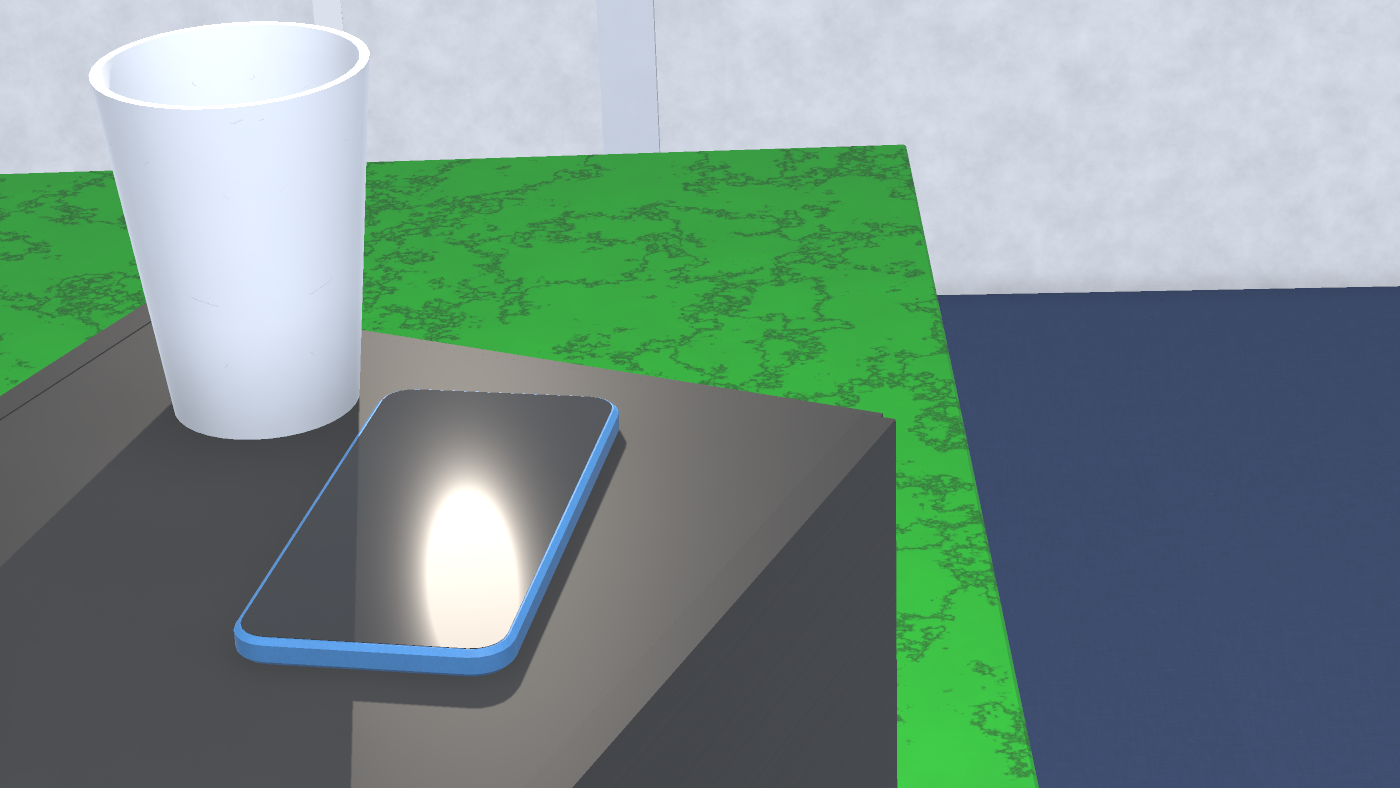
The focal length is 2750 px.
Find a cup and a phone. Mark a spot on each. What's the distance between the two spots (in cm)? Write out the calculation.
Cup: at (245, 215), depth: about 81.3 cm
Phone: at (433, 535), depth: about 77.4 cm
Difference across the image: about 11.0 cm
Depth difference = 81.3 - 77.4 = 3.9 cm
Total distance = sqrt(difference across the image^2 + depth difference^2) = sqrt(11.0^2 + 3.9^2) = 11.7 cm
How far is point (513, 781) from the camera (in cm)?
67.3
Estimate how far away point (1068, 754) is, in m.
3.000
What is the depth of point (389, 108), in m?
4.067
